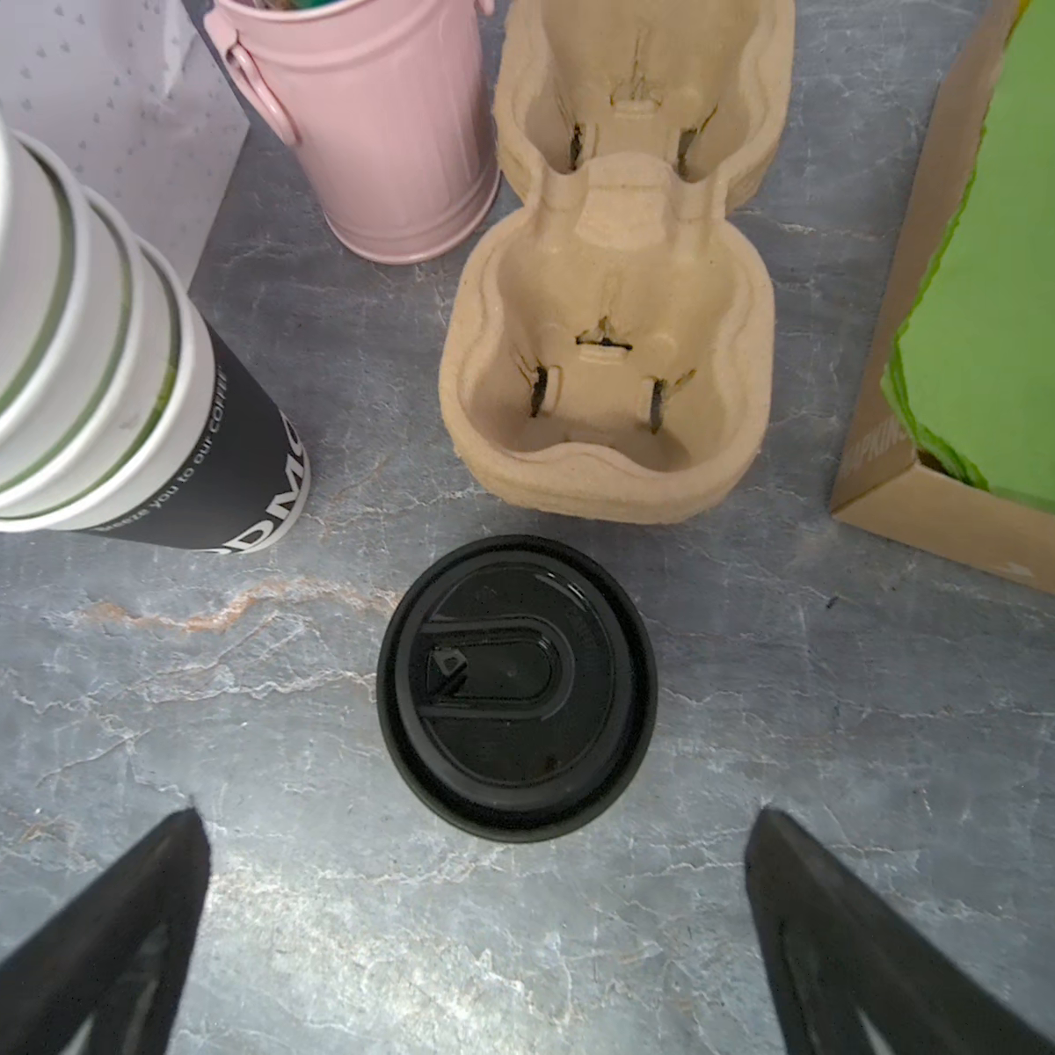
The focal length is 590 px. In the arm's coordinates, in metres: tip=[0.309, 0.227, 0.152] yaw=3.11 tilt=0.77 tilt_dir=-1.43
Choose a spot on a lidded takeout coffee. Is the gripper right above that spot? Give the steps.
Lidded takeout coffee: at (516, 685)
Where the gripper would land: (516, 779)
Offset right in the image ≈ 0.000 m
Offset up in the image ≈ 0.025 m
Image right, in the arm's axes = (cos(yaw), sin(yaw)) = (cos(3.11), sin(3.11)) = (-1.000, 0.032)
Image up, in the arm's axes = (-sin(yaw), cos(yaw)) = (-0.032, -1.000)
Move = offset right × image right + offset up × image up = 0.000 × (-1.000, 0.032) + 0.025 × (-0.032, -1.000) = (-0.001, -0.025) m
New position = tip + move = (0.309, 0.227) + (-0.001, -0.025) = (0.308, 0.202) m
Distance to move = √((-0.001)² + (-0.025)²) = 0.025 m
Lined up (within 0.02 m)? 0.025 ≥ 0.02, so no
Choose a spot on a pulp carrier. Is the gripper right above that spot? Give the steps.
Pulp carrier: at (607, 365)
Where the gripper would land: (516, 779)
Offset right in the image ≈ 0.038 m
Offset up in the image ≈ 0.141 m
Image right, in the arm's axes = (cos(yaw), sin(yaw)) = (cos(3.11), sin(3.11)) = (-1.000, 0.032)
Image up, in the arm's axes = (-sin(yaw), cos(yaw)) = (-0.032, -1.000)
Move = offset right × image right + offset up × image up = 0.038 × (-1.000, 0.032) + 0.141 × (-0.032, -1.000) = (-0.043, -0.140) m
New position = tip + move = (0.309, 0.227) + (-0.043, -0.140) = (0.266, 0.087) m
Distance to move = √((-0.043)² + (-0.140)²) = 0.146 m
Lined up (within 0.02 m)? 0.146 ≥ 0.02, so no
